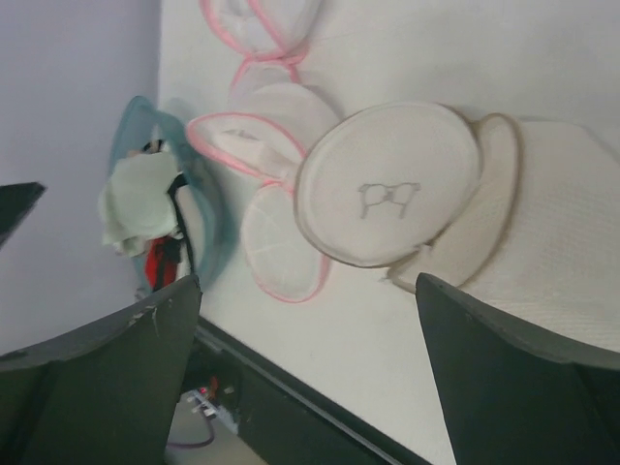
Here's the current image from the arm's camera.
### The laundry bag at (276, 34): still ahead of the fingertips after they advance 14 centimeters in the direction they face?
Yes

### Is the laundry bag at (276, 34) on the left or right of the gripper as seen in the photo?
left

